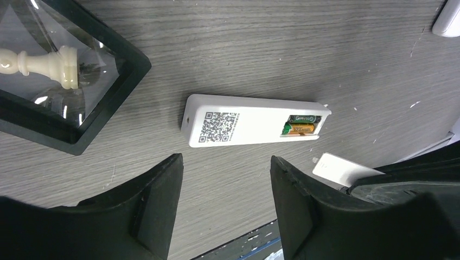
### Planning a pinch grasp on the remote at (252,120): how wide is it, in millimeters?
39 mm

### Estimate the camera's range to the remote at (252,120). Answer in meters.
0.185 m

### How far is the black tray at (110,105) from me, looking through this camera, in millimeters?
127 mm

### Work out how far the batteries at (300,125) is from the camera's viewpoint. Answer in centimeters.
22.4 cm

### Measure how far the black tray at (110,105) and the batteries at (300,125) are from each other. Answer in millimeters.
165 mm

